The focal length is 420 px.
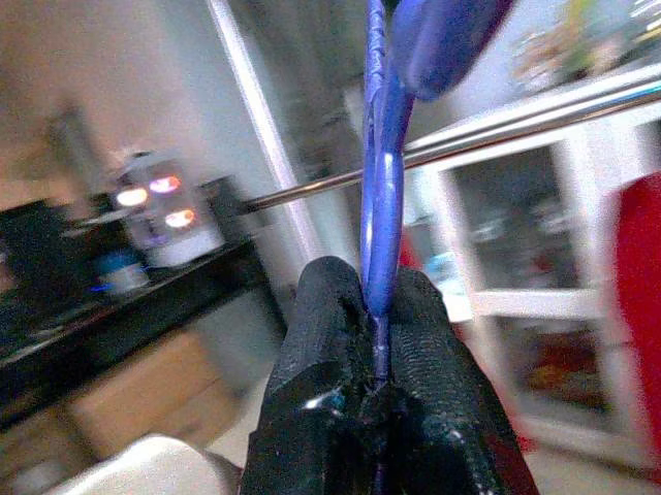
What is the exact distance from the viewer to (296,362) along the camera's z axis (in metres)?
0.064

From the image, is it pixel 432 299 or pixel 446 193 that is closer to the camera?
pixel 432 299

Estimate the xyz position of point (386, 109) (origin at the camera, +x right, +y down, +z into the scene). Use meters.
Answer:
(0.009, -0.020, 0.064)

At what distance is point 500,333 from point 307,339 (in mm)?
1014

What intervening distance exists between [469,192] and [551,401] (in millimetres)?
577

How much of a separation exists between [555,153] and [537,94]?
0.368 meters

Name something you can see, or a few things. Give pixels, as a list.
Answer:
- purple hanger [384,206]

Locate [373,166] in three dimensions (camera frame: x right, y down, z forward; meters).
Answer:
(0.008, -0.013, 0.074)

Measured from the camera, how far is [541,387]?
3.374 feet

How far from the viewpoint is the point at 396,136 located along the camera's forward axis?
67mm

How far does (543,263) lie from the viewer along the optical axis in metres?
0.891

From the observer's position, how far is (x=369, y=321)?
0.074 meters

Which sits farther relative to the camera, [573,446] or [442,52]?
[573,446]

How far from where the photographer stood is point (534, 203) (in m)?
0.866

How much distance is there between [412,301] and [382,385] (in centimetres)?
1.7

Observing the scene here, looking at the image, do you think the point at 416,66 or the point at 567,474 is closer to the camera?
the point at 416,66

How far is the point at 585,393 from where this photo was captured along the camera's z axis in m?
0.970

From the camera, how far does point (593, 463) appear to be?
941 mm
